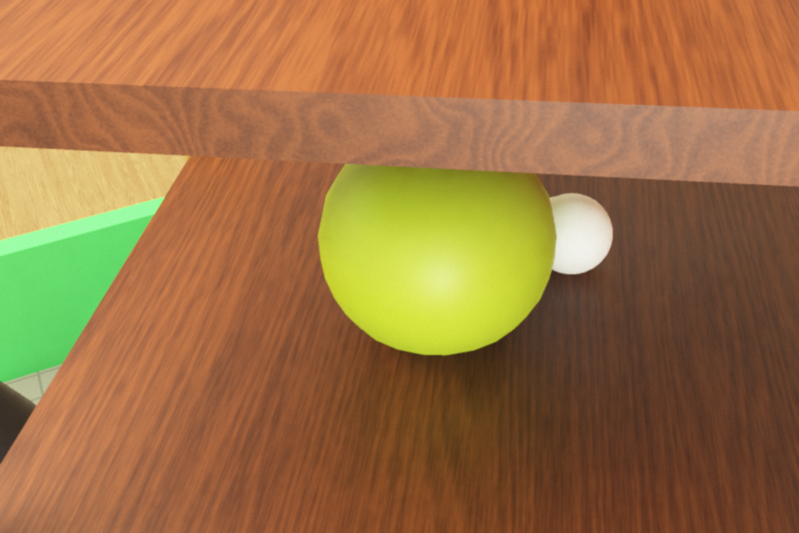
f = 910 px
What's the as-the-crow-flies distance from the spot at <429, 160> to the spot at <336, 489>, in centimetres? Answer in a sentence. The direct distance between the spot at <429, 160> and the spot at <336, 489> works out to 14.1 centimeters.
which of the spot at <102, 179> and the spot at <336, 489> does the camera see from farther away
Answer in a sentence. Of the spot at <102, 179> and the spot at <336, 489>, the one with the larger depth is the spot at <102, 179>.
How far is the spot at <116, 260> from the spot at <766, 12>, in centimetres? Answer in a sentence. The Euclidean distance from the spot at <116, 260> to the spot at <766, 12> measures 61.9 centimeters.
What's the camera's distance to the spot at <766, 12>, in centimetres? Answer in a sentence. The camera sees the spot at <766, 12> at a depth of 15.8 centimeters.
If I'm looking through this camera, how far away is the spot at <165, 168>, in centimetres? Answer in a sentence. From the viewpoint of this photo, the spot at <165, 168> is 247.2 centimeters away.
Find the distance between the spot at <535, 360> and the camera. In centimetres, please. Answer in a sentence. The distance from the camera to the spot at <535, 360> is 29.7 centimeters.
